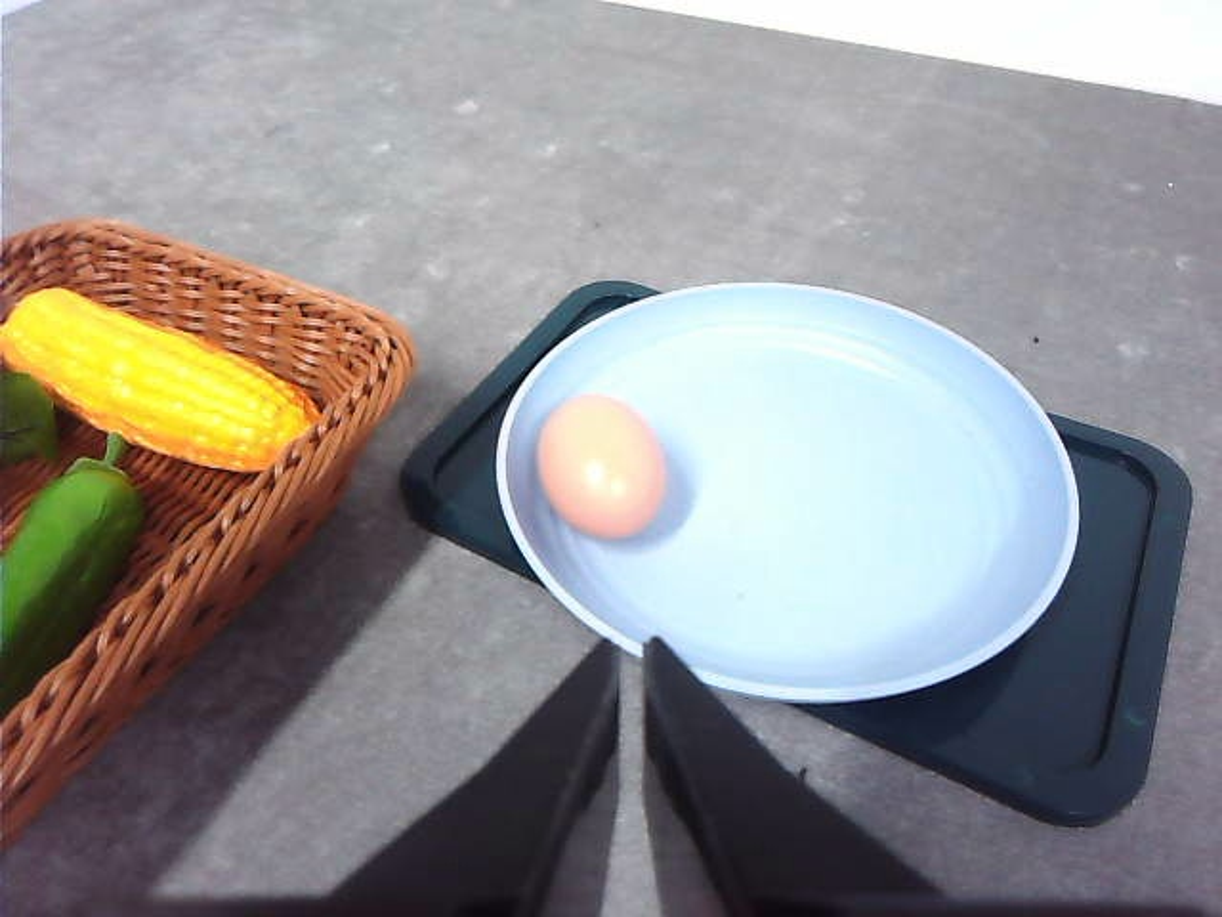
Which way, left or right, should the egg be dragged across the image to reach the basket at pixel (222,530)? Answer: left
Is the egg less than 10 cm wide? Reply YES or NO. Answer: YES.
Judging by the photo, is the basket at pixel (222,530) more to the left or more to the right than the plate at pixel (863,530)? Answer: left
